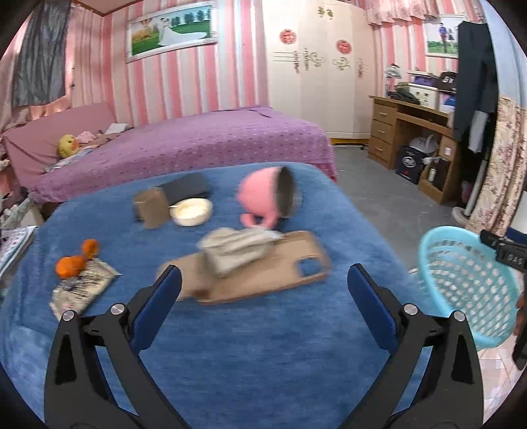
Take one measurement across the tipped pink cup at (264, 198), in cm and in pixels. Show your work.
Actual size ≈ 9.2 cm
Endpoints: (239, 202), (296, 194)
Apparent size = √((296 − 239)² + (202 − 194)²) = 58 px
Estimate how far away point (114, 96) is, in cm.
201.7
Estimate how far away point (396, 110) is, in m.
1.48
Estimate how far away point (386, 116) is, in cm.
163.5
